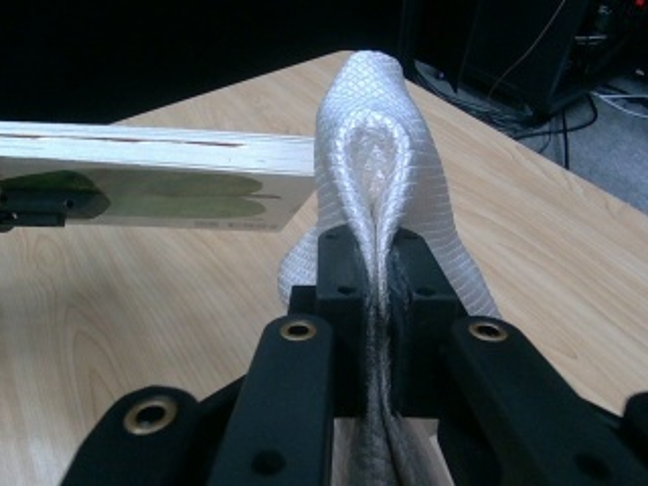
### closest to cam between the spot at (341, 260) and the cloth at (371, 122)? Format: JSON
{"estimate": "spot at (341, 260)"}

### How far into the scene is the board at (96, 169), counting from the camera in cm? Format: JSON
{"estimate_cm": 16.6}

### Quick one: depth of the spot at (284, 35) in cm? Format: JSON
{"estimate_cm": 131.5}

